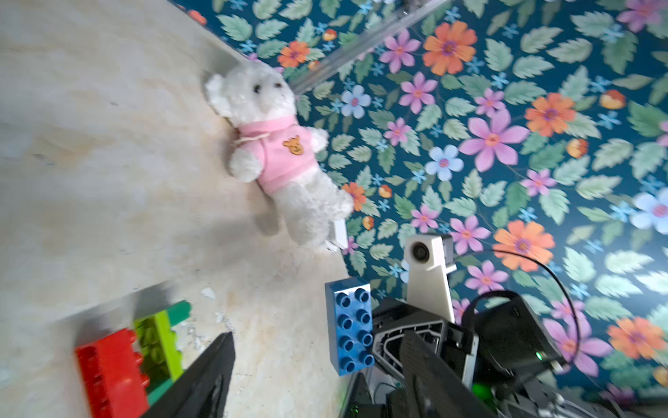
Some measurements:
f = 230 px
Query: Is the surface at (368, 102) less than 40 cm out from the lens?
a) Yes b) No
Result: b)
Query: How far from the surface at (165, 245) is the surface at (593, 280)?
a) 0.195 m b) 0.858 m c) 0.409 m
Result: b)
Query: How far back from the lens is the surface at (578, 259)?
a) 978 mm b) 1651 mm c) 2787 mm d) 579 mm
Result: d)
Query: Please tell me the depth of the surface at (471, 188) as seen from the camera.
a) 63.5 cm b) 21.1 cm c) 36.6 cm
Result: a)
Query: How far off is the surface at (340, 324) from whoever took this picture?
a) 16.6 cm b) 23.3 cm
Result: a)
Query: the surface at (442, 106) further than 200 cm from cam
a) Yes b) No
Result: b)
